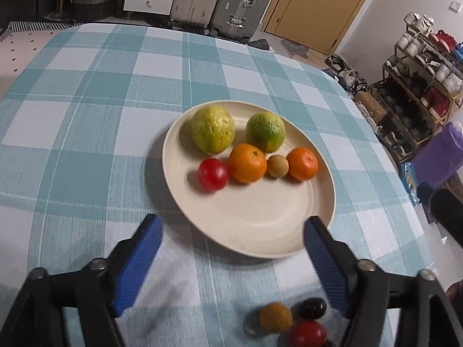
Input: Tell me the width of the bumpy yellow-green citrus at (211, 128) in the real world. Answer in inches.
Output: About 2.1 in.
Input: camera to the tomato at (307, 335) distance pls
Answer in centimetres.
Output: Depth: 15.8 cm.
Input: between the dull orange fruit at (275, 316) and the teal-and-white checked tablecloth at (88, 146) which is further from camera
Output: I'd go with the teal-and-white checked tablecloth.
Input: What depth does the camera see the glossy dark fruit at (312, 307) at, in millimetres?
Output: About 184 mm from the camera.
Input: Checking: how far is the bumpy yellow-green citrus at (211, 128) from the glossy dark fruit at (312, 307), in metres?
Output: Roughly 0.218 m in a straight line.
